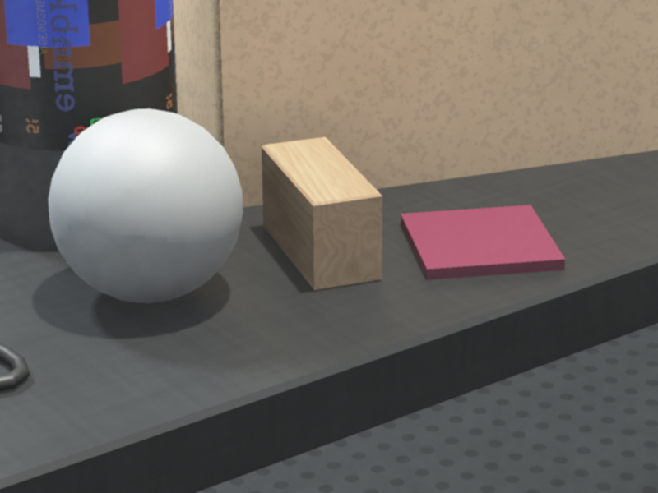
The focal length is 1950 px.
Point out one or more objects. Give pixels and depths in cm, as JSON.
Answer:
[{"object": "block", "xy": [322, 213], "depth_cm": 67.5}]

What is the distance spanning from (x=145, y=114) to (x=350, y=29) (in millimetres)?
115

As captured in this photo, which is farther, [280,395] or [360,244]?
[360,244]

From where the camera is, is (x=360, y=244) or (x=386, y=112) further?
(x=386, y=112)

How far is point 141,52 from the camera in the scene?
0.700 metres

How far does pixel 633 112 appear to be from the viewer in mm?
798

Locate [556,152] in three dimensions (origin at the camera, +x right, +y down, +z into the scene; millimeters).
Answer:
(93, -38, 793)

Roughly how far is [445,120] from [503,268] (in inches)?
3.73

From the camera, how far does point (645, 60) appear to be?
2.591ft

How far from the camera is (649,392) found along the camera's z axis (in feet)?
6.695

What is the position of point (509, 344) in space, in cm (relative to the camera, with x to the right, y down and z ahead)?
(6.3, 3.4, 67.9)

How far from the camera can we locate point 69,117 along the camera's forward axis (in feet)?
2.287

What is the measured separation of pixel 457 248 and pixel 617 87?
12.6 cm

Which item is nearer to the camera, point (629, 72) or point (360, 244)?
point (360, 244)

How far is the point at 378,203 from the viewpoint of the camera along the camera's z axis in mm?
681

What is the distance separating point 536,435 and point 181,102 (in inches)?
47.92

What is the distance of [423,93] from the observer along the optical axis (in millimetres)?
762

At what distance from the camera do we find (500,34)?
76.3 centimetres
